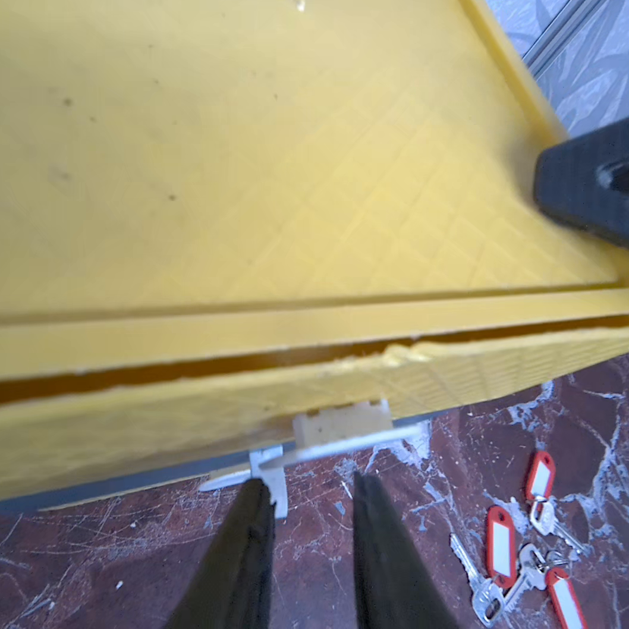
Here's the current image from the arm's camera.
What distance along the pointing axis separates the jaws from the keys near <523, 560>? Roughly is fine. Close to 112 millimetres.
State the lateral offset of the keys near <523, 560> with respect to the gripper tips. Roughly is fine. Roughly 158 millimetres to the right.
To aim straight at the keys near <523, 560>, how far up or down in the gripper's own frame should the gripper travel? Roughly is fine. Around 227 millimetres down, I think.
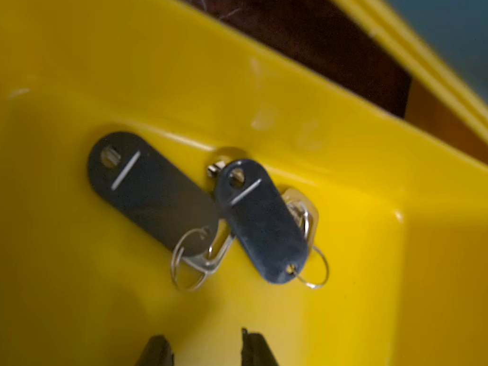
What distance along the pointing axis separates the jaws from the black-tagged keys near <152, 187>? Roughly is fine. Close to 29 millimetres.
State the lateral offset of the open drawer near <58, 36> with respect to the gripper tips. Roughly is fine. Roughly 34 millimetres to the left.
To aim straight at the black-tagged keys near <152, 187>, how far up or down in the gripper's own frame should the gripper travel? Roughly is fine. Around 36 millimetres up, I think.
